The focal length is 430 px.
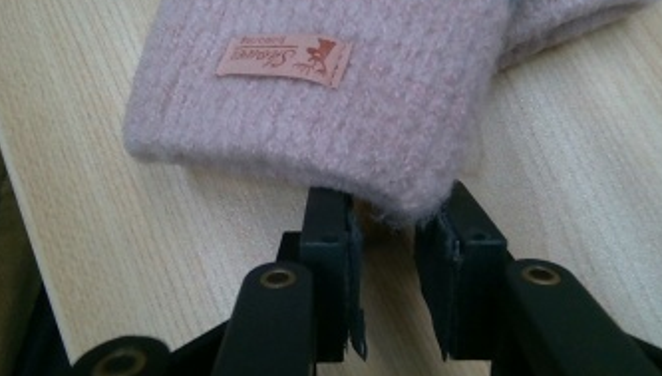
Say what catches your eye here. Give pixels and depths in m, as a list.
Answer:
- pink cuff (323, 88): 0.091 m
- small pink sewn label (285, 60): 0.094 m

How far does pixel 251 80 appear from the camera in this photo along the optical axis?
0.10 meters

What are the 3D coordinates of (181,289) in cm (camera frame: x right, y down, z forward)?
(-3.9, 2.7, 11.6)

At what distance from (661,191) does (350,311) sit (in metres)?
0.09

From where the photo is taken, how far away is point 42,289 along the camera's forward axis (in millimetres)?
194

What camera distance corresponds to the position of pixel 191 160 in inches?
4.01

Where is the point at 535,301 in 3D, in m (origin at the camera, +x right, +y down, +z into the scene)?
(0.029, 0.016, 0.060)

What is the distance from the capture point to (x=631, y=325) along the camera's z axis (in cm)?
10.2

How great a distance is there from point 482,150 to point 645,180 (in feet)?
0.14

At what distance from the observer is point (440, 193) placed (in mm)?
75

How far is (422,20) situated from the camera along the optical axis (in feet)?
0.29

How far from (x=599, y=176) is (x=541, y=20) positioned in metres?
0.04

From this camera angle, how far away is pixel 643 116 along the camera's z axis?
0.11 meters

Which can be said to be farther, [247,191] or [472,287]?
[247,191]

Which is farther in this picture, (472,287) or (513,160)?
(513,160)

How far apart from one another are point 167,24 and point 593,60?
111mm

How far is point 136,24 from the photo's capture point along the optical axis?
0.13m

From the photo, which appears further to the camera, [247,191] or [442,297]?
[247,191]
